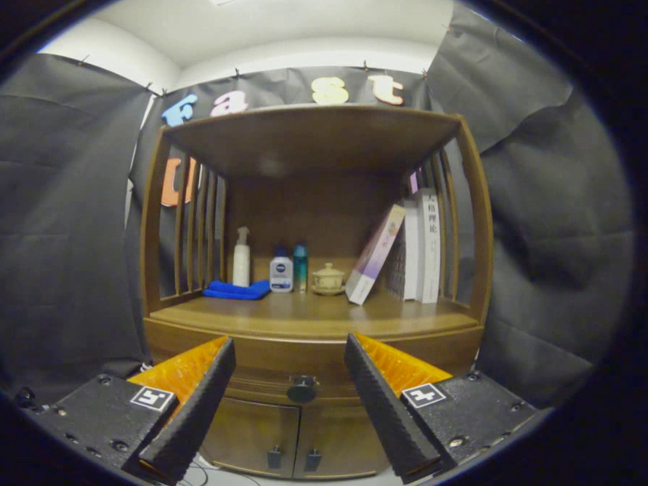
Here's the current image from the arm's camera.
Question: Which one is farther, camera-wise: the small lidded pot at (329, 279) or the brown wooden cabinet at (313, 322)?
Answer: small lidded pot

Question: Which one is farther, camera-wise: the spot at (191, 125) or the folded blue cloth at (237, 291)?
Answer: folded blue cloth at (237, 291)

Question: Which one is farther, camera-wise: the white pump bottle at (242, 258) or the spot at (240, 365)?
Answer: white pump bottle at (242, 258)

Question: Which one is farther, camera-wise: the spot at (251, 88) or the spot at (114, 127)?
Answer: spot at (251, 88)

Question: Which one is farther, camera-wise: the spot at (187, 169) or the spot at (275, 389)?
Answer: spot at (187, 169)

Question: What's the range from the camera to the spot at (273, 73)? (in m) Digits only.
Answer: 1.053

